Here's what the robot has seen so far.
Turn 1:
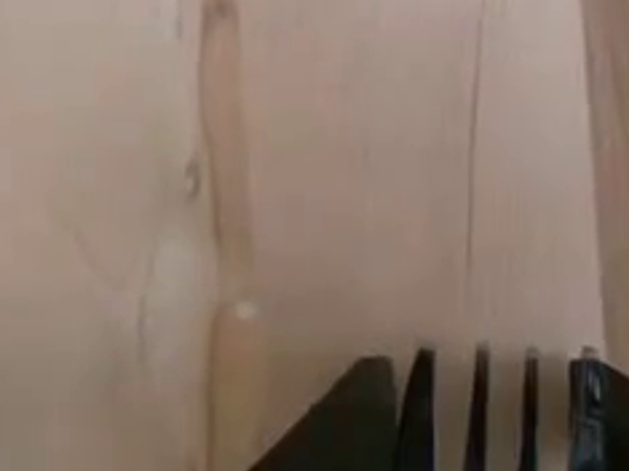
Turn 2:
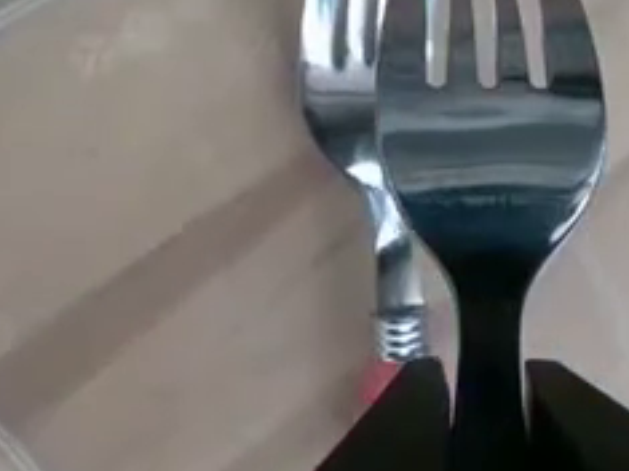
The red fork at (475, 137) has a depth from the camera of 10 cm.
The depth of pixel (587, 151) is 10 cm.
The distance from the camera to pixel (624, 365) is 21 cm.
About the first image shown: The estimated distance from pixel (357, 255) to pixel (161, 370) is 3 cm.
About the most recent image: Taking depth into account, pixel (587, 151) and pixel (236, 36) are 8 cm apart.
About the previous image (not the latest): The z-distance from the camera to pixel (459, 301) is 11 cm.
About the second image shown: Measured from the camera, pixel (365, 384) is 18 cm away.
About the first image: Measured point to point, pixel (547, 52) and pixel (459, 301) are 3 cm apart.
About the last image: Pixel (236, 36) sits 16 cm from the camera.
